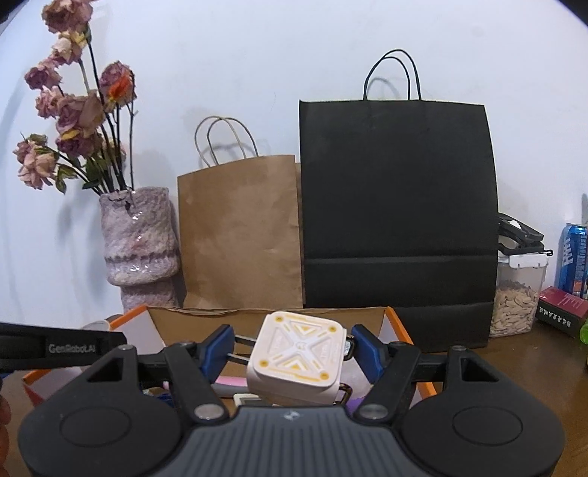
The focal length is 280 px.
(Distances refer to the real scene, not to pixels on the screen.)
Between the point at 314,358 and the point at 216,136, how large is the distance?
1.430 ft

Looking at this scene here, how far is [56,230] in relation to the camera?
55.3 cm

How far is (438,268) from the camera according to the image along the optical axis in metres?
0.304

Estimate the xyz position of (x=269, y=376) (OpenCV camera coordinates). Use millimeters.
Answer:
(-10, 53, 99)

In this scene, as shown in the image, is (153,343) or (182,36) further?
(182,36)

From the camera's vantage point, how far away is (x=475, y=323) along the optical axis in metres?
0.296

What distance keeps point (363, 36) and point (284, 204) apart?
13.43 inches

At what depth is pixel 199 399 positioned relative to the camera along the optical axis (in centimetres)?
5.7

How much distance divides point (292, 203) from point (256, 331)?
0.176 m

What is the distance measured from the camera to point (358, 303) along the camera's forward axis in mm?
324

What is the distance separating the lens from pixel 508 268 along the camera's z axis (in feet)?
0.988

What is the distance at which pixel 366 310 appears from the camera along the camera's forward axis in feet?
0.999

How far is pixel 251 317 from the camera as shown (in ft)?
1.077

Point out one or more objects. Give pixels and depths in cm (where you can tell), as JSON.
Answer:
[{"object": "blue can", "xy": [574, 256]}, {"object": "seed jar", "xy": [517, 293], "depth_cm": 29.7}, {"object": "red box", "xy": [563, 308]}]

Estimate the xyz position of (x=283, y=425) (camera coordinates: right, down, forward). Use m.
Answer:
(-0.002, 0.039, 0.049)

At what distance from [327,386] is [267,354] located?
0.028m

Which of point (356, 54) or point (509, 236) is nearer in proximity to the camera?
point (509, 236)

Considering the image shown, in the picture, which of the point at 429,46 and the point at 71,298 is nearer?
the point at 429,46
